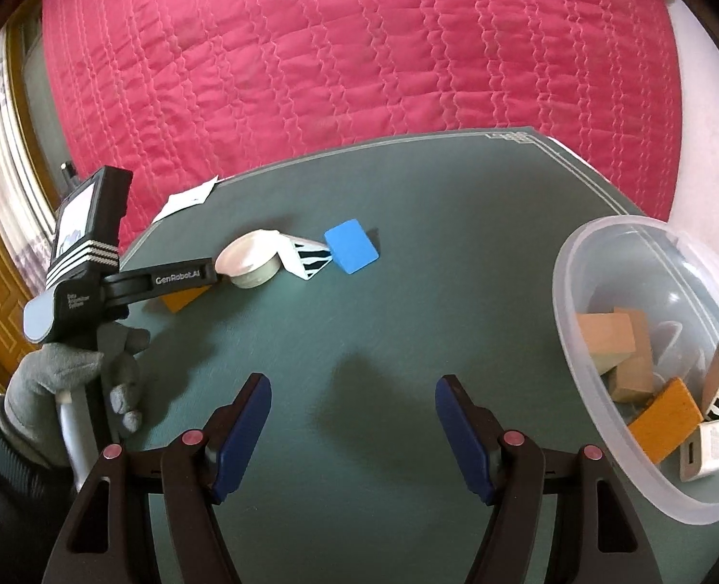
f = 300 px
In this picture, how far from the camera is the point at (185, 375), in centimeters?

It's roughly 18.6 cm from the lens.

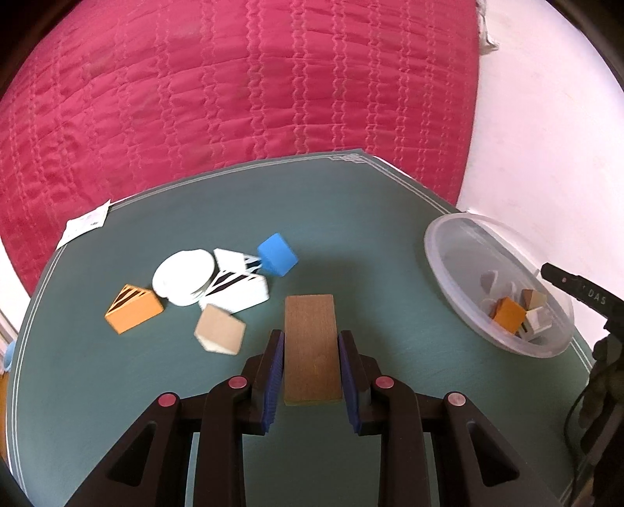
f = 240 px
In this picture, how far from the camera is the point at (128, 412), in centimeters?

It's roughly 12.6 cm from the lens.

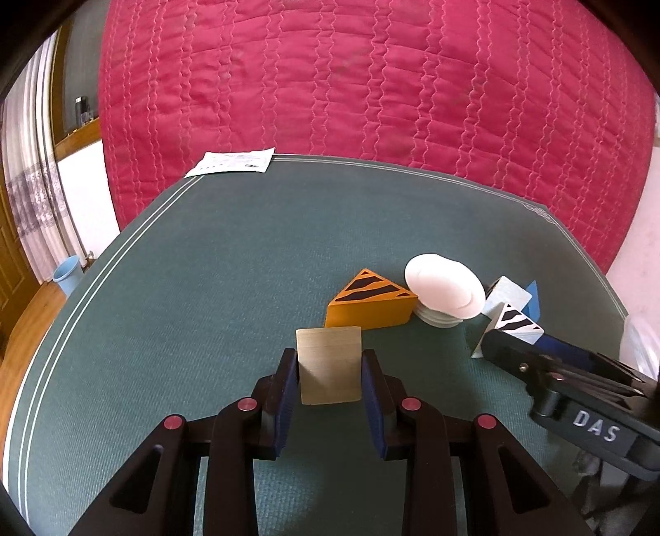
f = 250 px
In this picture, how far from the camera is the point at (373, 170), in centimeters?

It's roughly 39.7 cm from the lens.

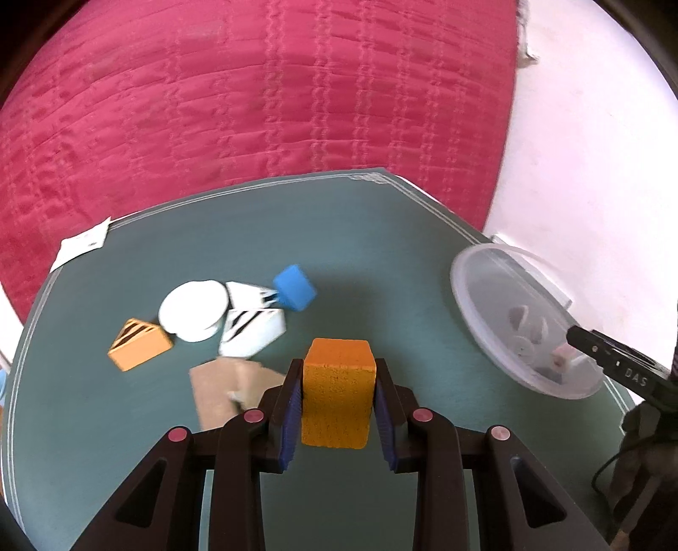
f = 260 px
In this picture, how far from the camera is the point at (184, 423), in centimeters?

It's roughly 15.2 cm from the lens.

